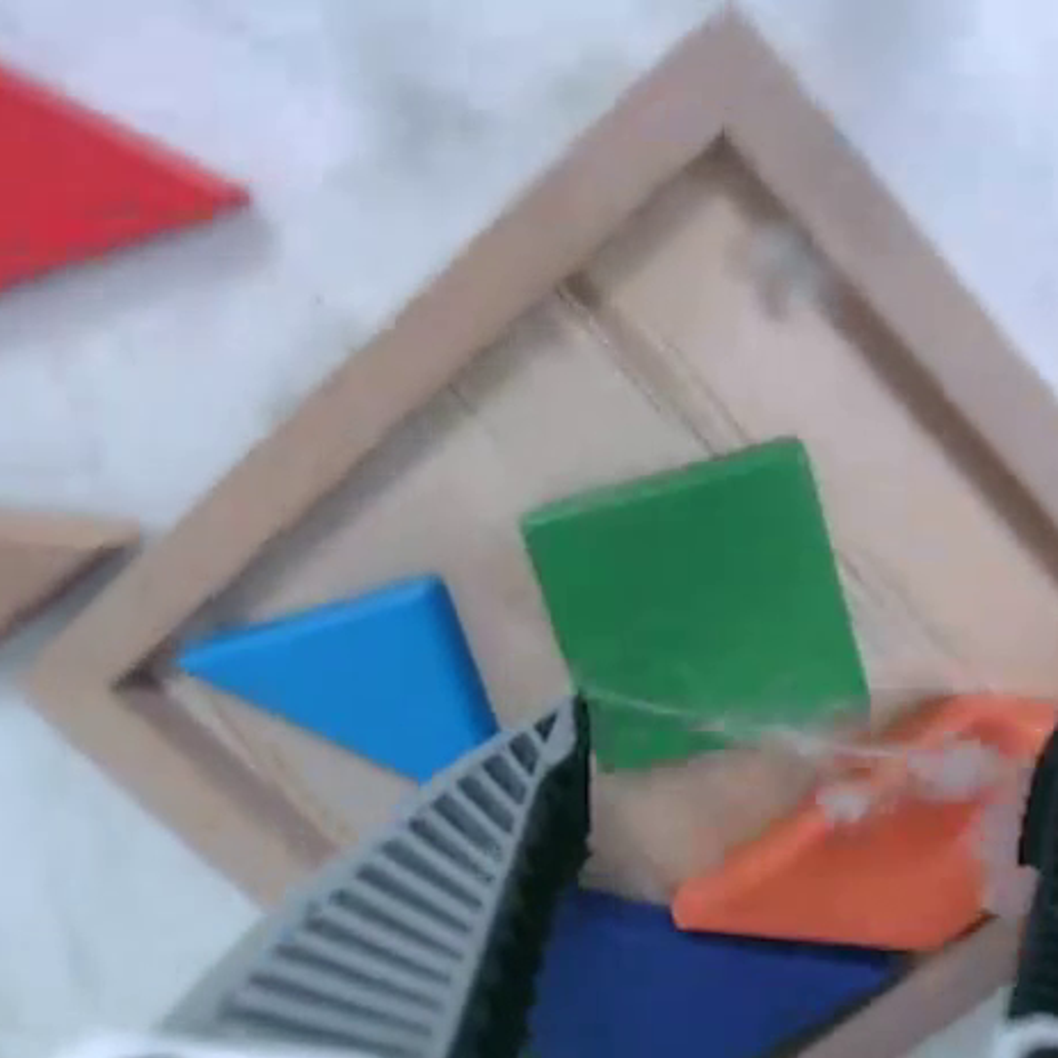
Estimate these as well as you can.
Question: I'd like to know the width of the green square.
Answer: About 1.5 inches.

Question: How far from the camera would you say the square wooden tray is?
Answer: About 5.0 inches.

Question: Measure how far the light blue triangle at (x=355, y=675) and the square wooden tray at (x=926, y=346) are from each other.
Answer: About 3.3 inches.

